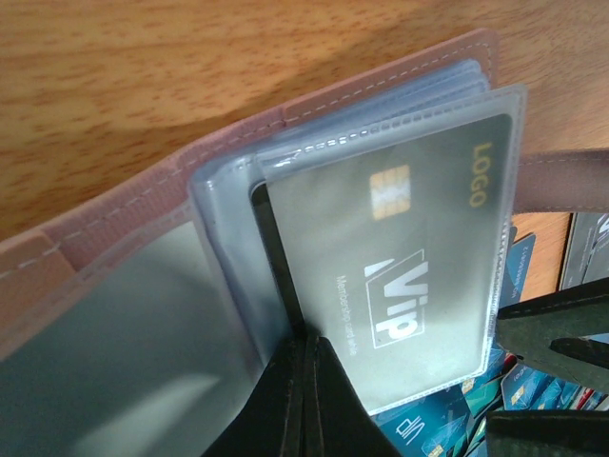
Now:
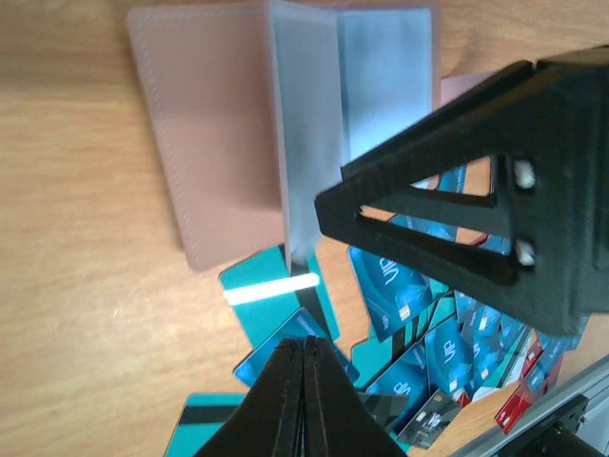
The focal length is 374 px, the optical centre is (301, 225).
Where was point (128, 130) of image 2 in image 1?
out of view
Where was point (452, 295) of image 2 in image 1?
[500, 400]
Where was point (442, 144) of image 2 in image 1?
moved
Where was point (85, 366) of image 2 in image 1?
out of view
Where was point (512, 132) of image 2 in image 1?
moved
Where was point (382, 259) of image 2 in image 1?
[399, 426]
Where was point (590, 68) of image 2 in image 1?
moved
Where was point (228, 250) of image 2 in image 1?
out of view
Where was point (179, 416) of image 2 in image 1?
out of view
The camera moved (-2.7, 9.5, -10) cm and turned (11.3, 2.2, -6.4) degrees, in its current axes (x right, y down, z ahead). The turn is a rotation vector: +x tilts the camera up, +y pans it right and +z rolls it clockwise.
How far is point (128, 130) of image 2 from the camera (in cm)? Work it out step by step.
In image 1: out of view, so can't triangulate
Estimated depth ~ 14.4 cm
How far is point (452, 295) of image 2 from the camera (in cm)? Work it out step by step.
In image 1: (500, 400)
Lens distortion: small
Corrected for the turn = (500, 400) rotated by (-11.3, -2.2, 6.4) degrees = (479, 520)
Shift in y = 520 - 295 = 225 px
Pixels from centre = 520 - 225 = 295 px
Depth = (focal length * move down - pixels from centre * move ahead) / shift = (374 * 9.5 - 295 * (-10)) / 225 = (3553 - (-2950)) / 225 = 6503 / 225 = 28.9 cm
